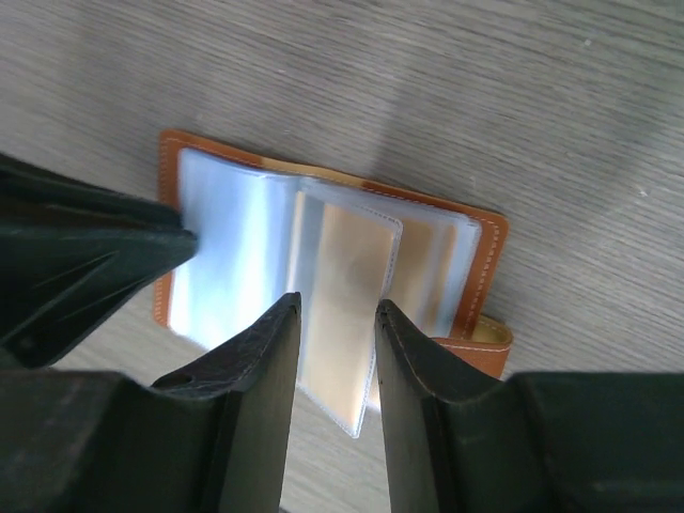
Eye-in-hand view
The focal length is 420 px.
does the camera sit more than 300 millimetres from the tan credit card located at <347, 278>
no
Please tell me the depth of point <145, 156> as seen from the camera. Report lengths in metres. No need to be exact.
0.20 metres
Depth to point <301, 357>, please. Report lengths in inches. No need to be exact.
7 inches
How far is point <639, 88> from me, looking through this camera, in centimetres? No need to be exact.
13 centimetres
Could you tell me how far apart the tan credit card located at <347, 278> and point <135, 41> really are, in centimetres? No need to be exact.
14 centimetres
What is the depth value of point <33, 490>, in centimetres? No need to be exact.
3 centimetres
